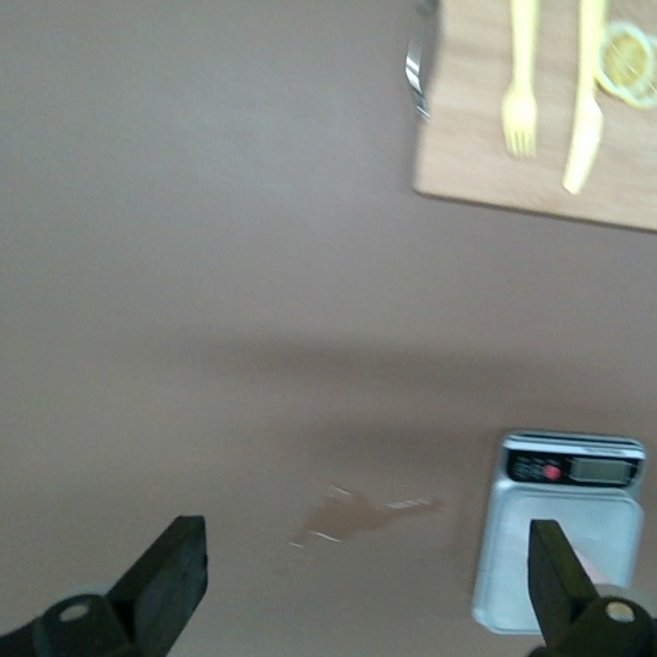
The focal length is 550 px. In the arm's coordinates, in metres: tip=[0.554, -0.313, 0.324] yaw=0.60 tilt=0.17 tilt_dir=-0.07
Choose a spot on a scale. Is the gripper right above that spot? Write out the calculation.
Scale: at (577, 481)
Going straight down, the gripper lands at: (341, 324)
Offset right in the picture ≈ 0.213 m
Offset up in the picture ≈ -0.156 m
Picture right, in the arm's axes = (cos(yaw), sin(yaw)) = (cos(0.60), sin(0.60)) = (0.825, 0.565)
Picture up, in the arm's axes = (-sin(yaw), cos(yaw)) = (-0.565, 0.825)
Move = offset right × picture right + offset up × picture up = 0.213 × (0.825, 0.565) + (-0.156) × (-0.565, 0.825) = (0.264, -0.008) m
New position = tip + move = (0.554, -0.313) + (0.264, -0.008) = (0.818, -0.321) m
Distance to move = √(0.264² + (-0.008)²) = 0.264 m
Lined up (within 0.02 m)? 0.264 ≥ 0.02, so no
